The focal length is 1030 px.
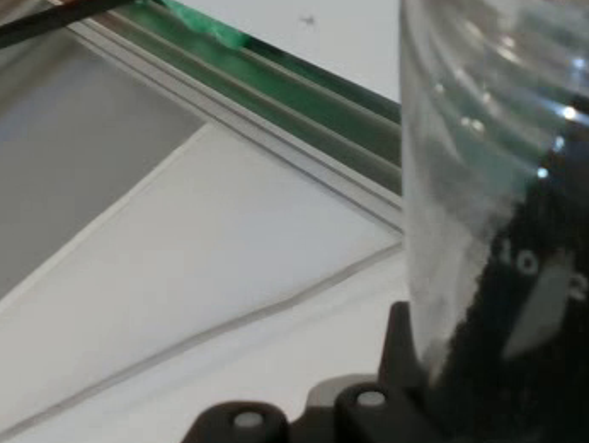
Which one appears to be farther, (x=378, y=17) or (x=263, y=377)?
(x=263, y=377)

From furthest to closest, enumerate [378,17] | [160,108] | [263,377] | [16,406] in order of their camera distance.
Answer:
[160,108] → [16,406] → [263,377] → [378,17]

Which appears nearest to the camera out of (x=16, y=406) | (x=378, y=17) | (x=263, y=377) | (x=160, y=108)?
(x=378, y=17)

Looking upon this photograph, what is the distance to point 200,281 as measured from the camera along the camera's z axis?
783 millimetres

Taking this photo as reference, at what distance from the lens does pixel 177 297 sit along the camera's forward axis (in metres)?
0.78

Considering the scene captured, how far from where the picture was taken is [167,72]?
0.91m

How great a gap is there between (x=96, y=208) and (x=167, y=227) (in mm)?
88

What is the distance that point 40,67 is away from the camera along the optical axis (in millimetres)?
1071

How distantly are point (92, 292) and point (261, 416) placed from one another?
2.321ft

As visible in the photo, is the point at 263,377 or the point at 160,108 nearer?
the point at 263,377

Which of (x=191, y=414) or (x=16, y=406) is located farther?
(x=16, y=406)

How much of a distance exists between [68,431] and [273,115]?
269mm

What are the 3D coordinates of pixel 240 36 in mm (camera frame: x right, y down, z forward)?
(-43, -149, 830)

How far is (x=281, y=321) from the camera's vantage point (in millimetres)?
725

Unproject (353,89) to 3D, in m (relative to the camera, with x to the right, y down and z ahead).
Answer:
(0.043, -0.098, 0.760)

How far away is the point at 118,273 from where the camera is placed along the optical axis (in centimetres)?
82.8

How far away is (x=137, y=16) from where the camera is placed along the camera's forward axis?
0.96 meters

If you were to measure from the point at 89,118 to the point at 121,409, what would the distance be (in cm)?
34.6

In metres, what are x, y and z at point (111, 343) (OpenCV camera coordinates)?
(-0.134, 0.089, 0.781)

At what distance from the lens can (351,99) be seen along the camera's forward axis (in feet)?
2.47

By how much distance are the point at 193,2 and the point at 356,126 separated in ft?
0.48

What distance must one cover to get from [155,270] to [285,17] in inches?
11.96

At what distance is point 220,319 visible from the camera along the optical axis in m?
0.75
